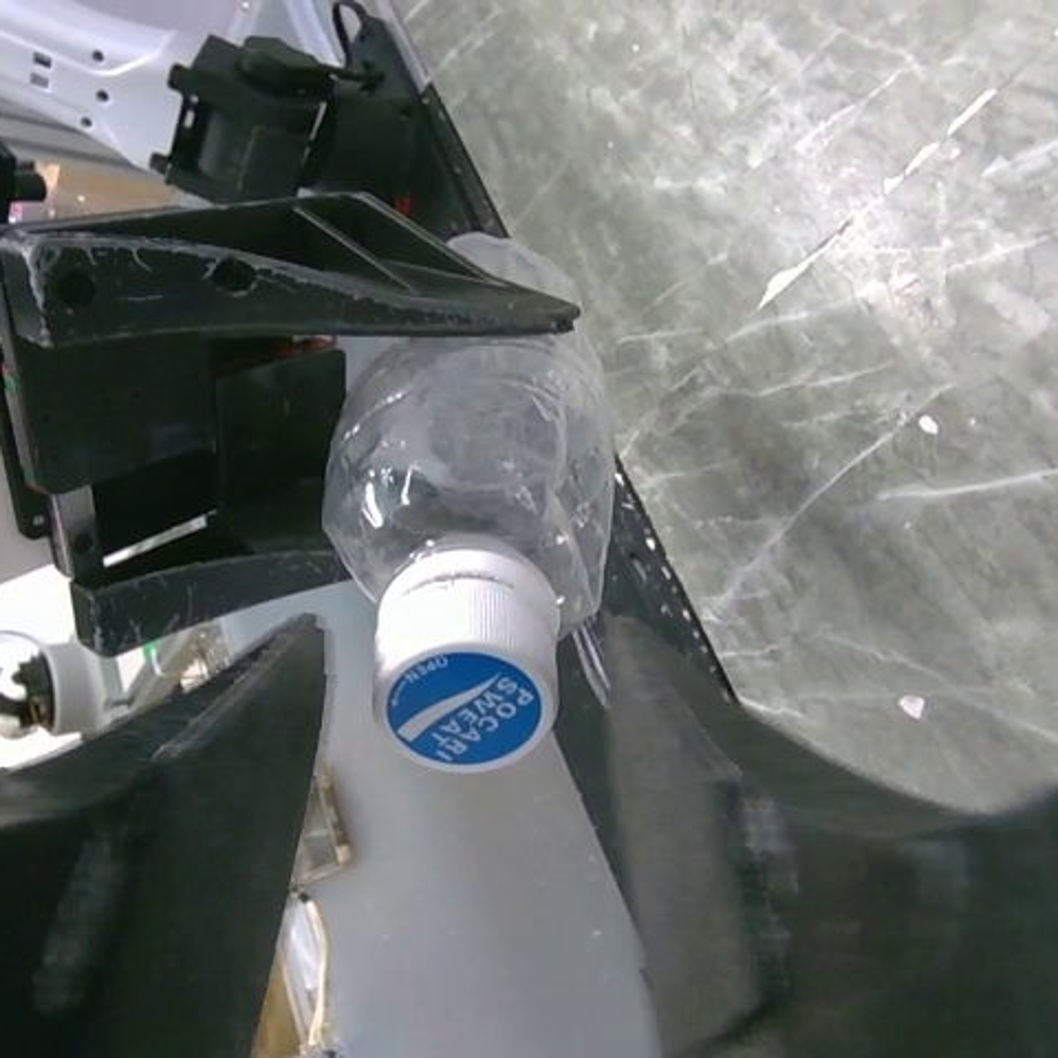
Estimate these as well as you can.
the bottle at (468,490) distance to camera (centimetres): 16.0
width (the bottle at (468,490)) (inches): 2.2
